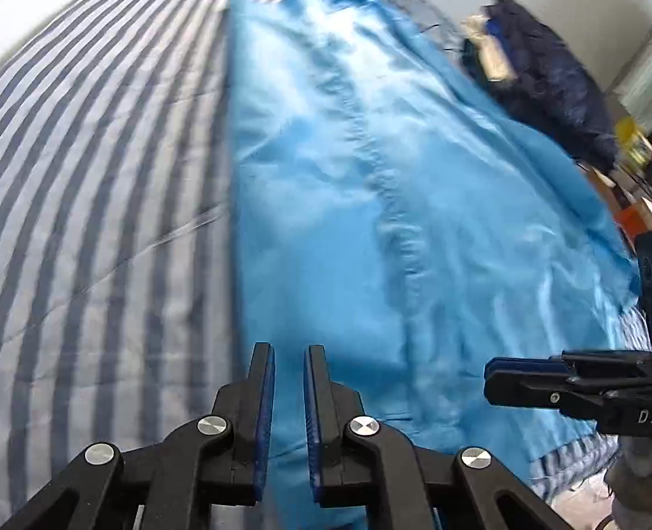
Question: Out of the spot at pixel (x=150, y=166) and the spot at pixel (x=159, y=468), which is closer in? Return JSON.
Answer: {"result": "spot at pixel (x=159, y=468)"}

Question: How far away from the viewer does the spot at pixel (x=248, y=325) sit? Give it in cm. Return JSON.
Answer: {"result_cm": 18.2}

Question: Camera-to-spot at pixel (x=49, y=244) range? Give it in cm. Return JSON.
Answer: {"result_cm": 16.2}

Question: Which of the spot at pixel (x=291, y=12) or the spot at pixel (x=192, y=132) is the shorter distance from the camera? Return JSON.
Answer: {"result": "spot at pixel (x=192, y=132)"}

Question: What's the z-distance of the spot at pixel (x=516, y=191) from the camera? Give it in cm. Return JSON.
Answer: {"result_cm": 39.6}

